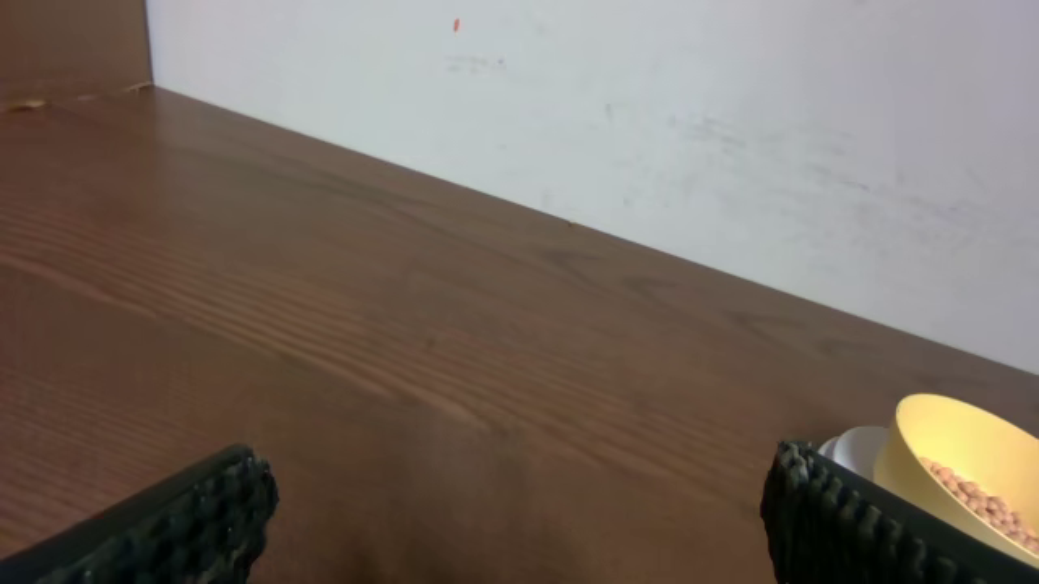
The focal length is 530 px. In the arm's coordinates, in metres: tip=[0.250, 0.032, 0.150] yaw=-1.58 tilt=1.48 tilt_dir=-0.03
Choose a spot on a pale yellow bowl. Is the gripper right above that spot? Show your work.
Pale yellow bowl: at (944, 430)
Where the gripper would land: below the image
Gap right in the image ≈ 0.300 m
Gap up in the image ≈ 0.173 m
Image right, in the arm's axes = (cos(yaw), sin(yaw)) = (cos(-1.58), sin(-1.58)) = (-0.009, -1.000)
Image up, in the arm's axes = (-sin(yaw), cos(yaw)) = (1.000, -0.009)
Move = gap right · image right + gap up · image up = 0.300 · (-0.009, -1.000) + 0.173 · (1.000, -0.009) = (0.170, -0.302) m
Goal = tip + move = (0.250, 0.032) + (0.170, -0.302) = (0.420, -0.270) m
Length of the move = √(0.170² + (-0.302)²) = 0.347 m
Lined up (within 0.02 m)? 0.347 ≥ 0.02, so no
